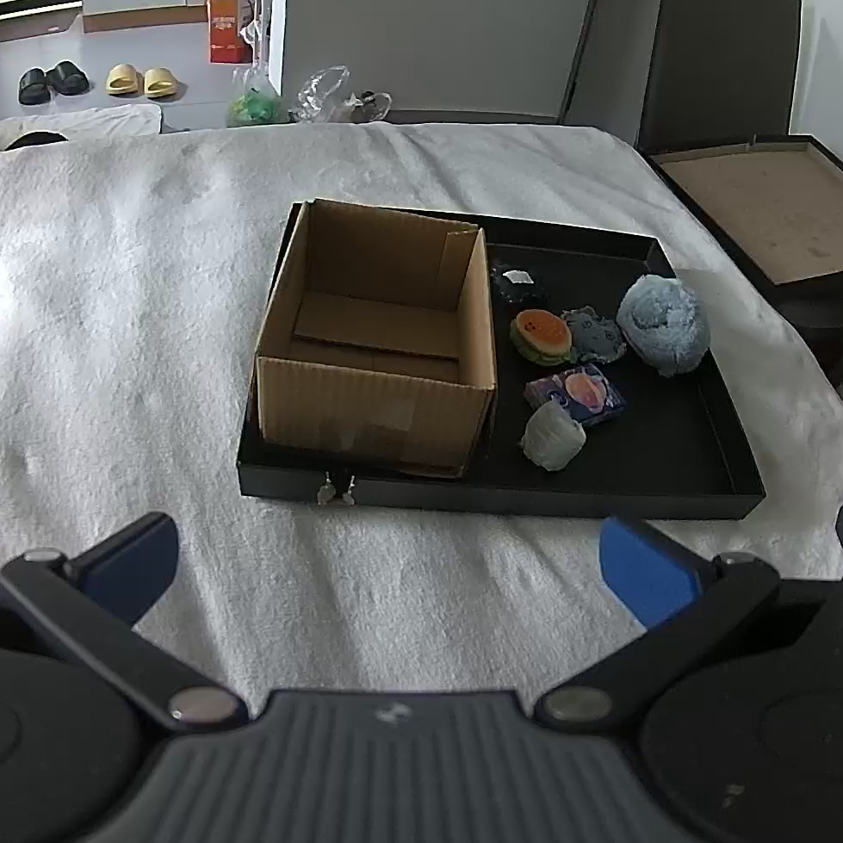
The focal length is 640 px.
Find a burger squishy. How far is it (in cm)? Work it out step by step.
Position in the image: (542, 336)
Opposite edges: (511, 338), (572, 338)
Size in the image = 572 - 511 = 61 px
Actual size ≈ 5.5 cm
Distance = focal length × actual size / size in the image = 640 × 5.5 / 61 = 57.7 cm
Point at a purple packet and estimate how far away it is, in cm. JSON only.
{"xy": [577, 395], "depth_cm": 50.8}
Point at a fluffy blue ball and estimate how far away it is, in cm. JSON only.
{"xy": [664, 321], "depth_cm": 54.3}
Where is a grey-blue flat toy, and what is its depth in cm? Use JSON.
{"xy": [594, 332], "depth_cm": 57.3}
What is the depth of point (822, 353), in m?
0.782
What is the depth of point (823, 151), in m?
0.938
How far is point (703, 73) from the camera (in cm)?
94.0
